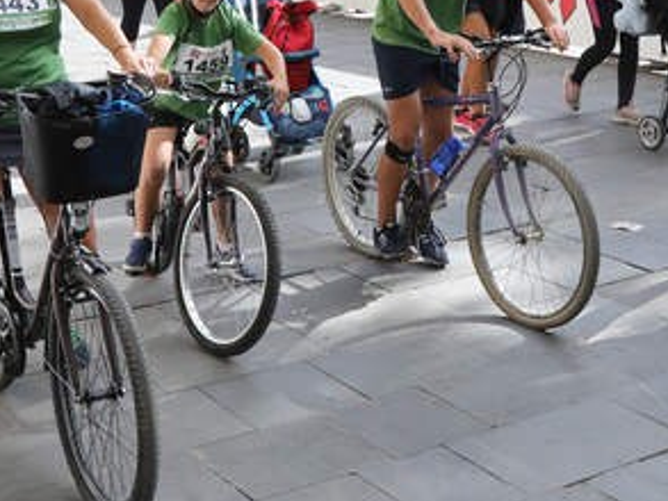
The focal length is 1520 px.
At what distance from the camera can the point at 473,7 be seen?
877cm

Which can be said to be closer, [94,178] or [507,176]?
[94,178]

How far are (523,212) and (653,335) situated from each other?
67cm

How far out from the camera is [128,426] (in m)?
4.02

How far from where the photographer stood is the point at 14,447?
187 inches

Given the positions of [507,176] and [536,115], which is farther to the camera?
[536,115]

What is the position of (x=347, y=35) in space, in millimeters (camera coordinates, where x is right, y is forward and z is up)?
(122, 13454, 1924)

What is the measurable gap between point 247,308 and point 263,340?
259mm

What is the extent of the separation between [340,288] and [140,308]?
0.85 metres

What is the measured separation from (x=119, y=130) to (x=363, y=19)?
1070cm

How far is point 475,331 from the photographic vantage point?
19.0ft

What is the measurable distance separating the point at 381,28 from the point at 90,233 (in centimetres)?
216

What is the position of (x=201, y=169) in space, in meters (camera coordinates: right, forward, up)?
(-0.49, 5.55, 0.30)

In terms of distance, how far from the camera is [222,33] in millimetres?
6285

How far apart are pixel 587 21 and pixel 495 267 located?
259 inches

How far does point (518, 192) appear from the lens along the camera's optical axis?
5712 millimetres

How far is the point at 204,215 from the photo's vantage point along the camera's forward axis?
5.59 meters

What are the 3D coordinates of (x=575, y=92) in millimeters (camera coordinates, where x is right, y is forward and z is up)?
(1600, 10002, 1050)

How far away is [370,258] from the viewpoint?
6766mm

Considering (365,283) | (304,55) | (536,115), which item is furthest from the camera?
(536,115)

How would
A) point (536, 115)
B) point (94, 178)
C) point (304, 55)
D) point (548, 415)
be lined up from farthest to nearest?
point (536, 115) → point (304, 55) → point (548, 415) → point (94, 178)

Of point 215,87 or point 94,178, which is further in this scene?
point 215,87

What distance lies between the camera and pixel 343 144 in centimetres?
702
